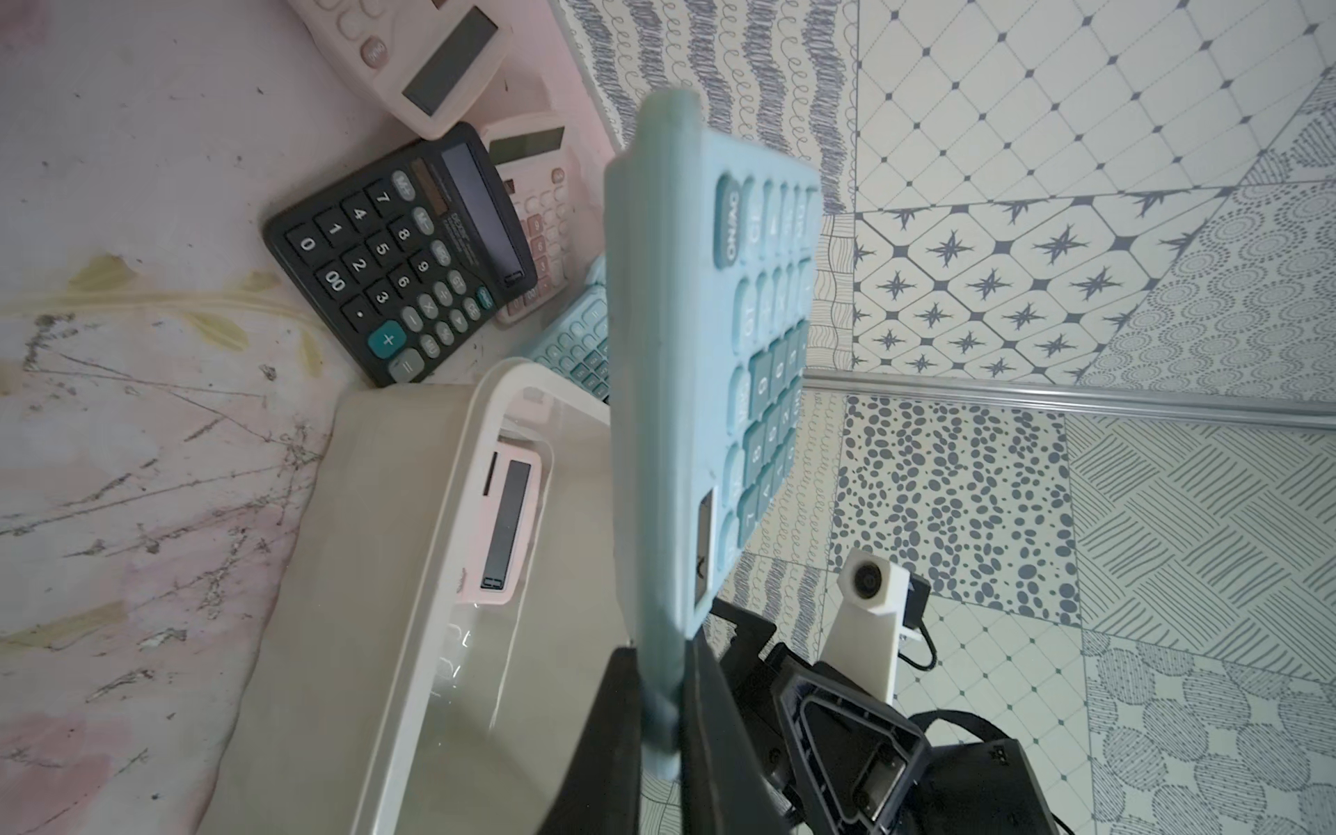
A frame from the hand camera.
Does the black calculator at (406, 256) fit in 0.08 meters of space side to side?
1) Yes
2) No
2) No
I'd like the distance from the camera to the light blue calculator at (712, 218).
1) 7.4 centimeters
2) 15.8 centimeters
1) 7.4 centimeters
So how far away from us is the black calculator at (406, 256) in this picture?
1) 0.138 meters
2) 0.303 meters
2) 0.303 meters
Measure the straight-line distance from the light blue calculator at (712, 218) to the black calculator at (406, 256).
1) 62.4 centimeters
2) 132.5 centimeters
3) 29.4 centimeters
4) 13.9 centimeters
3) 29.4 centimeters
